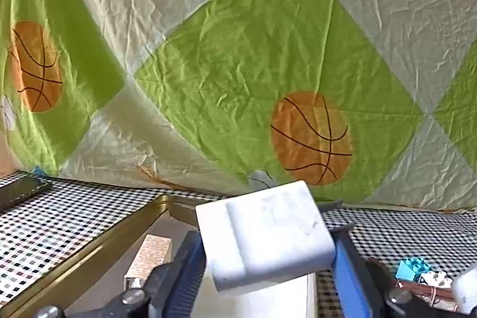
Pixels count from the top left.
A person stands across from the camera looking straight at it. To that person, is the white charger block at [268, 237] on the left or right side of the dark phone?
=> left
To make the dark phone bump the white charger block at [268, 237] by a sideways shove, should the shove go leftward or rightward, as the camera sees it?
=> rightward
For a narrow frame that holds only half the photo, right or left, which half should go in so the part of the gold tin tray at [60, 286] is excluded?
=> right
